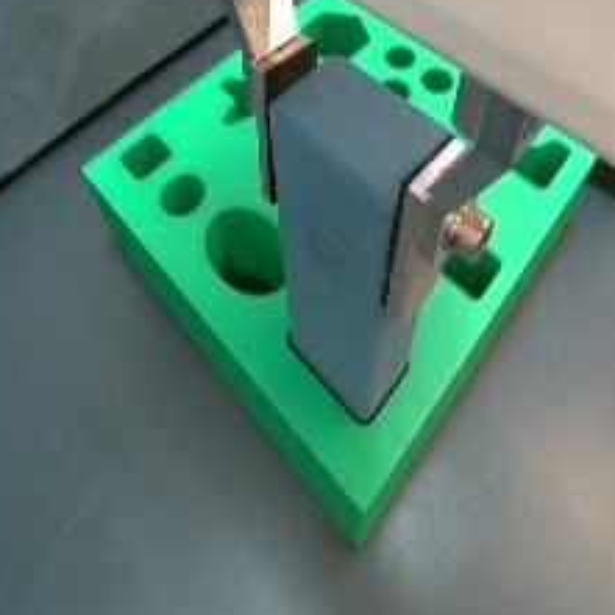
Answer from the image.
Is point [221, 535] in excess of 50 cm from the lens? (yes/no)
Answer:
no
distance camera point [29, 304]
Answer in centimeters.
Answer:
Point [29, 304] sits 28.9 cm from the camera.
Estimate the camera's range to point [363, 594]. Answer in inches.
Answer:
Looking through the camera, point [363, 594] is about 8.0 in away.
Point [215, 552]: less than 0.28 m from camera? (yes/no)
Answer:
yes
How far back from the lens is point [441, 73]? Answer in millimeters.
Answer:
From where the picture was taken, point [441, 73] is about 303 mm away.
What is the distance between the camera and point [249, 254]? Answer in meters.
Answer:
The distance between the lens and point [249, 254] is 0.273 m.
